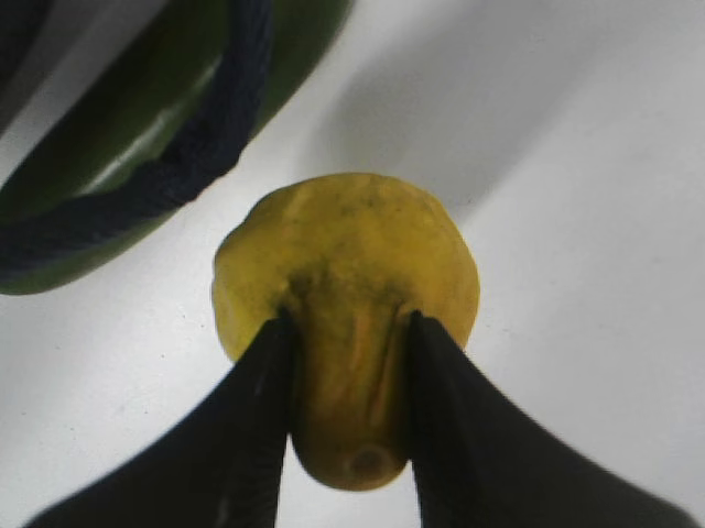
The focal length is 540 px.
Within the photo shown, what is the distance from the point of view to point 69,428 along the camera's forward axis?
247 millimetres

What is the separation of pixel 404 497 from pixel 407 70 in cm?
18.9

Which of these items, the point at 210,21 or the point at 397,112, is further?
the point at 397,112

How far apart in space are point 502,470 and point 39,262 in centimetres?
16.5

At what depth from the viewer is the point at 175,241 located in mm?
215

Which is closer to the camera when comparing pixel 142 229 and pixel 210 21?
pixel 210 21

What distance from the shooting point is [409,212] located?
124mm

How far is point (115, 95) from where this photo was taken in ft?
0.521

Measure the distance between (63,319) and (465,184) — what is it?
0.175 metres

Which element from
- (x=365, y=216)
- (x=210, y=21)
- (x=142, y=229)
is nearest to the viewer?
(x=365, y=216)

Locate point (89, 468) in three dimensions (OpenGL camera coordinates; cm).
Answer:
(-12.3, -10.5, -25.4)

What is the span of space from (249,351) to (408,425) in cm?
3.4

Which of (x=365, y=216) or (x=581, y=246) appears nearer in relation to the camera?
(x=365, y=216)

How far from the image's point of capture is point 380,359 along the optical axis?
0.344 ft

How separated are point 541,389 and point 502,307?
1.69 inches

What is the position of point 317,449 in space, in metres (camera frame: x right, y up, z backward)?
(-0.007, -0.039, -0.102)

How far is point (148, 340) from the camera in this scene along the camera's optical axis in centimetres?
23.1

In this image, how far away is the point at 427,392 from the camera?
95 mm

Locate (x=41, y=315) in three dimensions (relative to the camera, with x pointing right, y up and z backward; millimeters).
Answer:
(-132, -30, -229)

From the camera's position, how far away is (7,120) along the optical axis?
7.91 inches

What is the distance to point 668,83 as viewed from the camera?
188 millimetres

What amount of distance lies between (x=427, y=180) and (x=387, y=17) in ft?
0.192

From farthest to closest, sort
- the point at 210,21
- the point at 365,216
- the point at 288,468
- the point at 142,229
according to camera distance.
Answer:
the point at 288,468 → the point at 142,229 → the point at 210,21 → the point at 365,216
